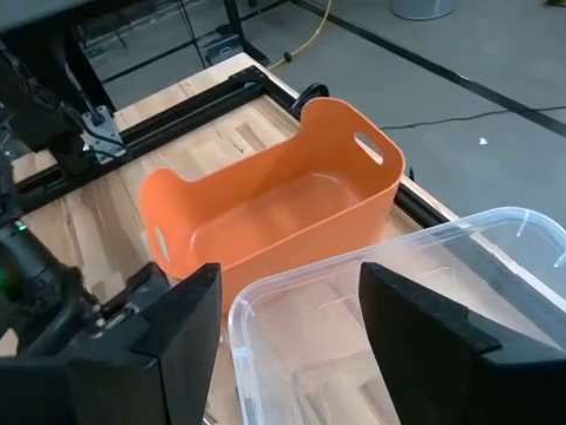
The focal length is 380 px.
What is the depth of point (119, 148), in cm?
68.1
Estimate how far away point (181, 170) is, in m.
0.64
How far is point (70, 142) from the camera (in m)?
0.62
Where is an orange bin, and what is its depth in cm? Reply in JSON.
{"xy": [288, 208], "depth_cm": 53.7}
